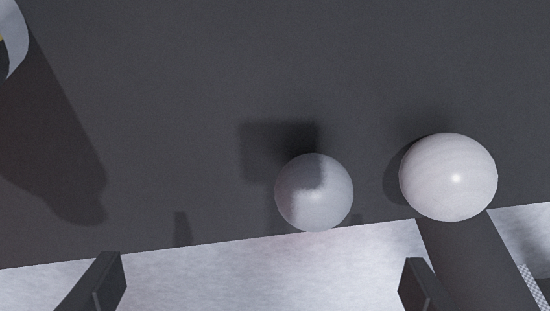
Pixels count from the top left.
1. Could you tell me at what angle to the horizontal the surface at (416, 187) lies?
~63 degrees
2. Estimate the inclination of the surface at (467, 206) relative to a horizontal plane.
~12 degrees
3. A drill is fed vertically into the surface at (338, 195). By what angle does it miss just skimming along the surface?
~38 degrees
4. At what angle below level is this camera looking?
~43 degrees
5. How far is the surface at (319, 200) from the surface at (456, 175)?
~5.9 cm
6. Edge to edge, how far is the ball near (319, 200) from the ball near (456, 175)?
~2.3 cm
